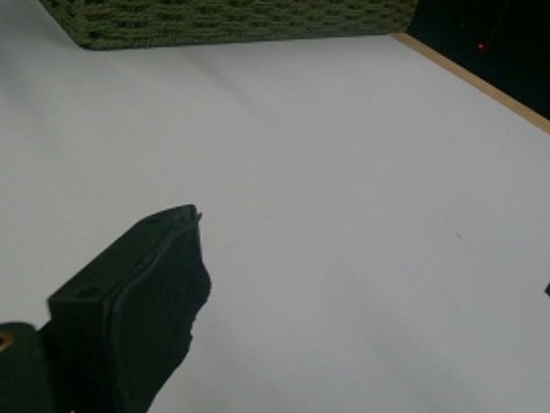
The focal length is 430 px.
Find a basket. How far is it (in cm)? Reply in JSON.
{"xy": [120, 4], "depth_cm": 29.3}
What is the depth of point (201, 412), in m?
0.144
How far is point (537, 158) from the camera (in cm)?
37.4
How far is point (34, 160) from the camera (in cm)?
20.6
